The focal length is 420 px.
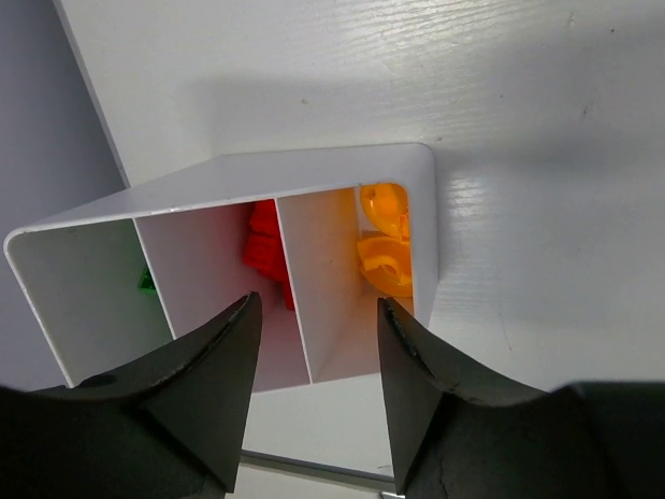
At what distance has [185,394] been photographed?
0.251 ft

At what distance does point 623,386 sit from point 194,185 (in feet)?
0.616

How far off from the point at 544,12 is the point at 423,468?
194 mm

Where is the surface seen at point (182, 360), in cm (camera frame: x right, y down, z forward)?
(-3.1, 2.3, 8.7)

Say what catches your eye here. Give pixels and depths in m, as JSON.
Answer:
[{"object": "white tray", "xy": [262, 175], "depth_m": 0.195}]

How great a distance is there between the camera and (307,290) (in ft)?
0.617

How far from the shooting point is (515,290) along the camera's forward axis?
0.240 meters

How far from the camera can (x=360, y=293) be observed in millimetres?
261

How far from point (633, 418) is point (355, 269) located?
0.220 metres

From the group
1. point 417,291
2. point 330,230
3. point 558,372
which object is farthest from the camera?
point 558,372

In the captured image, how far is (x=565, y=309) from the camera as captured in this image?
23.4 cm

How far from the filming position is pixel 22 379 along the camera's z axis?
11.00 inches

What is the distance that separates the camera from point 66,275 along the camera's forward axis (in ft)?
0.604

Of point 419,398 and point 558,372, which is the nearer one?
point 419,398

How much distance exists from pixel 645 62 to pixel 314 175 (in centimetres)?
14.8

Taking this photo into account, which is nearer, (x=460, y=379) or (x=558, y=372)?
(x=460, y=379)

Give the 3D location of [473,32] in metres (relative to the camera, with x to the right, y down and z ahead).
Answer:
(0.065, -0.101, 0.194)

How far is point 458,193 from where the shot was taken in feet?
0.747
